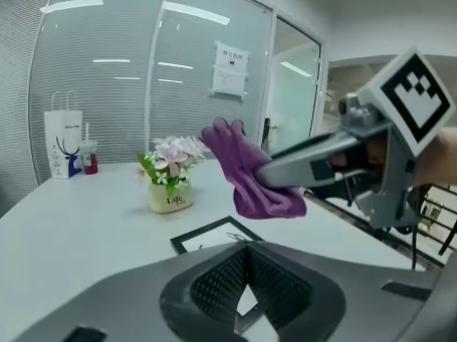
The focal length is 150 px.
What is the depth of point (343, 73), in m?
2.800
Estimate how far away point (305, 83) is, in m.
1.957
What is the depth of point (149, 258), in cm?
21.5
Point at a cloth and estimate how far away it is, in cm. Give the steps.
Location: (252, 176)
Opposite edges: (206, 127), (281, 218)
Span in the image = √((281 − 206)² + (218 − 127)²) = 118 px
Physical span ≈ 13.0 cm
Depth = focal length × physical span ÷ span in the image = 150 × 13.0 ÷ 118 = 16.5 cm
